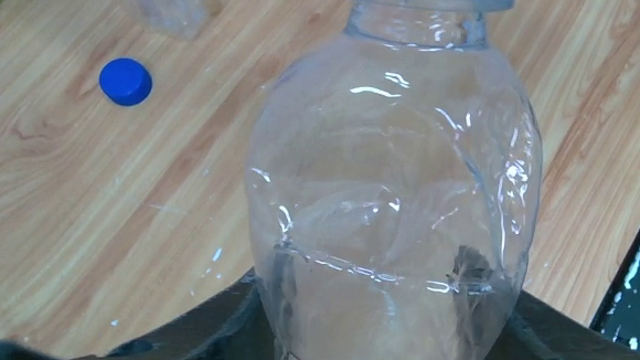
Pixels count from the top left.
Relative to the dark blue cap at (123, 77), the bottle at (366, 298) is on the right in the image.
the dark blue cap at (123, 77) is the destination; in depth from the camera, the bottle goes farther
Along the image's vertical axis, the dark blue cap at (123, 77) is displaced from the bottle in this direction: up.
